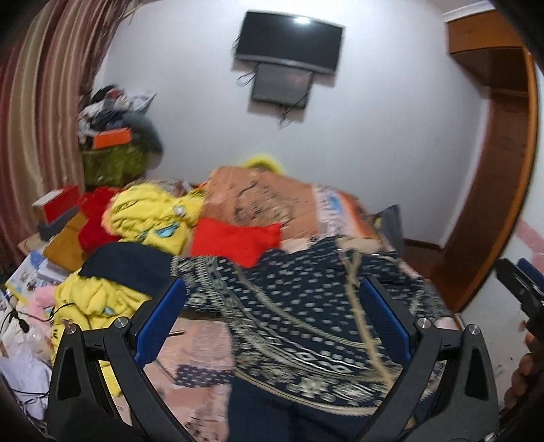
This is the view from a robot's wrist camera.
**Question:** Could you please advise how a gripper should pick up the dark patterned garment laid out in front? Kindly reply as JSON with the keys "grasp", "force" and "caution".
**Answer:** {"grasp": "pinch a fold of fabric near a shoulder or the end of a sleeve", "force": "gentle but firm enough that the cloth does not slip", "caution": "lift slowly so it does not drag nearby clothes along"}

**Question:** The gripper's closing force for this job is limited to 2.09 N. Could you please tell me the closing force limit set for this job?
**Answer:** 2.09 N

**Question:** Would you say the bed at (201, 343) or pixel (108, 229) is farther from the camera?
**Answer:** The more distant is pixel (108, 229).

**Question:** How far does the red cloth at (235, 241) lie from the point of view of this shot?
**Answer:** Close to 54.3 cm.

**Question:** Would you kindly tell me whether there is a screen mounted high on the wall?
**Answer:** Yes, a dark screen is mounted high on the back wall.

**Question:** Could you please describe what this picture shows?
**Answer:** A cluttered bedroom with a dark patterned garment spread out on a bed, surrounded by piles of clothes and fabric, with dark gripper fingers along the bottom edge.

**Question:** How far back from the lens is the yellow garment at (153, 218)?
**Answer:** Depth: 48.8 cm.

